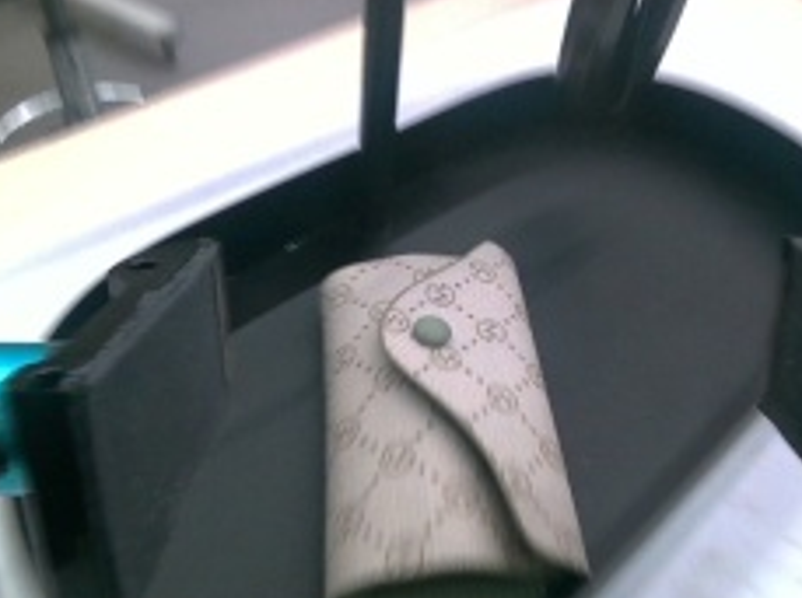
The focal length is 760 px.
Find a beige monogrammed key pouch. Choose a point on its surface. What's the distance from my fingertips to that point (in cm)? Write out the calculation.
Where the fingertips would meet: at (495, 330), depth ≈ 11.4 cm
Beige monogrammed key pouch: at (453, 529), depth ≈ 17.0 cm
Forward = object depth - fingertip depth = 17.0 - 11.4 = 5.6 cm
Right of the fingertips ≈ -0.5 cm
Down from the fingertips ≈ 4.9 cm
Distance = √(forward² + right² + down²) = √(5.6² + (-0.5)² + 4.9²) = 7.5 cm
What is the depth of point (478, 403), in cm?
18.9
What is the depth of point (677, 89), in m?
0.322
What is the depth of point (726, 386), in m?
0.243
